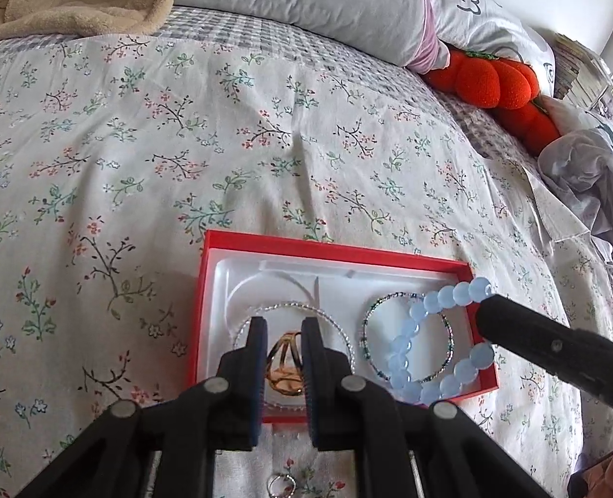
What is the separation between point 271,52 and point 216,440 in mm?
421

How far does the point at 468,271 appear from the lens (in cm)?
19.2

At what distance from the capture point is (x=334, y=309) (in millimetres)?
170

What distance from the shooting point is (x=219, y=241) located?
0.153 meters

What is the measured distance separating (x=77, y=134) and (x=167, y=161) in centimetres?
11.2

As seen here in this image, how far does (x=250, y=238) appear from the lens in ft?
0.510

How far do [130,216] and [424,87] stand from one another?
2.128 ft

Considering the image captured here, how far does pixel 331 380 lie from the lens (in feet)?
0.262

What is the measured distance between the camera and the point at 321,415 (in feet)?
0.224

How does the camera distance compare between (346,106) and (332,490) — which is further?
(346,106)

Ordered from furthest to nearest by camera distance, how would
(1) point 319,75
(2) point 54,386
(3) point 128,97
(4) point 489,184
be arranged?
(4) point 489,184, (1) point 319,75, (3) point 128,97, (2) point 54,386

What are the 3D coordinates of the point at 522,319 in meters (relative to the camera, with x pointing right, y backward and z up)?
(0.085, -0.093, -0.027)

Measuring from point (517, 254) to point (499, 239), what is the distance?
0.033 metres

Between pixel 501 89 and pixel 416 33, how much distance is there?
0.271 m

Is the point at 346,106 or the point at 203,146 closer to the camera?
the point at 203,146

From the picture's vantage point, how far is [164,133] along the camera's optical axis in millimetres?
269

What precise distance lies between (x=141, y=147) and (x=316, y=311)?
0.224 meters

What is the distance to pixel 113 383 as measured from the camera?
0.402 ft

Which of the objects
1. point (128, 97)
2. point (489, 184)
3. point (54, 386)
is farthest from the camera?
point (489, 184)

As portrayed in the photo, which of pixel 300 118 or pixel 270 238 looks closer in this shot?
pixel 270 238

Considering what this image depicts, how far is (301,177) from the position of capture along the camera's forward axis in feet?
0.909

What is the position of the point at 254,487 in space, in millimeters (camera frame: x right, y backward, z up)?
(-26, -131, -136)

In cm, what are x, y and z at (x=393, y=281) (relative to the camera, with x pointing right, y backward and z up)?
(5.6, -18.8, -2.0)
